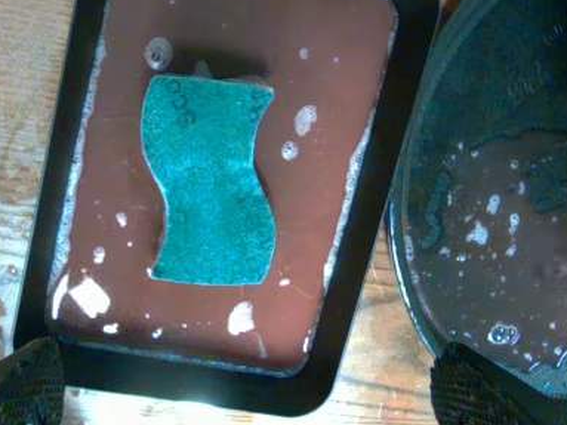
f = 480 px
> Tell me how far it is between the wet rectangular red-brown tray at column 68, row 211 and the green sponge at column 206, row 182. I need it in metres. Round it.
About 0.09 m.
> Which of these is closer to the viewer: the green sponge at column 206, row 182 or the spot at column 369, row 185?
The green sponge at column 206, row 182.
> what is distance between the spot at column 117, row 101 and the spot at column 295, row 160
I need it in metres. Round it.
About 0.11 m.
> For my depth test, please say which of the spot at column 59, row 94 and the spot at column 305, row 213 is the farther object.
The spot at column 305, row 213.
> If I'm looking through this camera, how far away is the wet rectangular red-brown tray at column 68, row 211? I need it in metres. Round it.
About 0.28 m.
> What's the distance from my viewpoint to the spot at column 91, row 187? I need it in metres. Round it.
About 0.28 m.
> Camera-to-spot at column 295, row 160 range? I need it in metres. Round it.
About 0.30 m.
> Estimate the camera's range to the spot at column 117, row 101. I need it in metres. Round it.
About 0.27 m.
